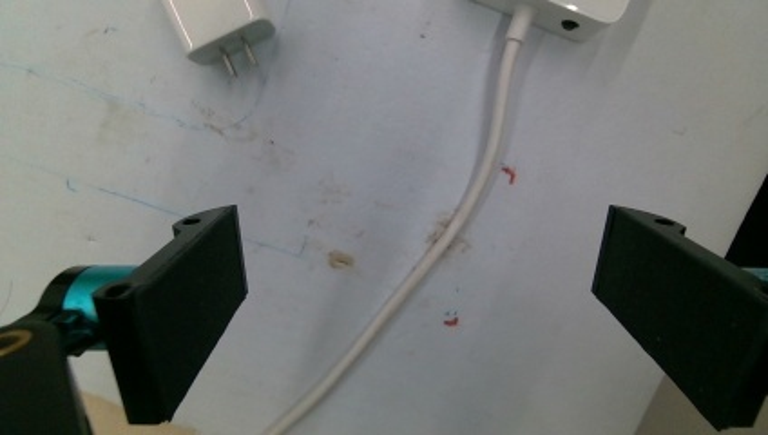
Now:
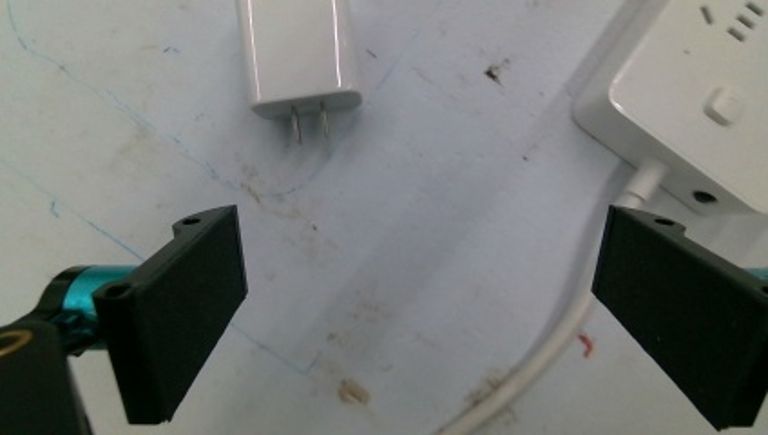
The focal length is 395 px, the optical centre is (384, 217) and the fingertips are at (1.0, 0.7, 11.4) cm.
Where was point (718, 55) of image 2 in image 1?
out of view
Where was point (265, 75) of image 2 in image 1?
[189, 25]
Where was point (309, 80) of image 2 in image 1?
[226, 20]
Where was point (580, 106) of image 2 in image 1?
out of view
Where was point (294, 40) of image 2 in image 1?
out of view
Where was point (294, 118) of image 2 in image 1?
[225, 57]
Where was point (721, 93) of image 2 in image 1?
out of view
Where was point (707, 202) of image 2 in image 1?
[573, 28]
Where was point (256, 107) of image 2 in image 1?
[190, 55]
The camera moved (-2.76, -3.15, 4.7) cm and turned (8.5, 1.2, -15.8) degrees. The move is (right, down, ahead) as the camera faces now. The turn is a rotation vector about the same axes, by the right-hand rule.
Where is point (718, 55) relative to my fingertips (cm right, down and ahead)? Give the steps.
Same point in image 1: out of view, so can't triangulate
Estimated depth ≈ 15.8 cm
Right of the camera ≈ 13.5 cm
Down from the camera ≈ -6.6 cm
From the fingertips = (right, down, depth) - fingertips = (13.5, -6.6, 15.8) - (1.0, 0.7, 11.4) = (12.5, -7.3, 4.4) cm
If I closed now, would that point be between the fingertips? no
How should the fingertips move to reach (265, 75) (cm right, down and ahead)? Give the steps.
Same point in image 1: (189, 25)
Lens distortion: small, but the parallax is too slight for a reliable depth
Estimated depth ≈ 15.8 cm
Right of the camera = (x - centre x) · depth / focal length = (265 - 384) · 15.8 / 395 = -4.8 cm
Down from the camera = (y - centre y) · depth / focal length = (75 - 217) · 15.8 / 395 = -5.7 cm
From the fingertips = (right, down, depth) - fingertips = (-4.8, -5.7, 15.8) - (1.0, 0.7, 11.4) = (-5.8, -6.4, 4.4) cm
If I closed now, would that point be between the fingertips? no
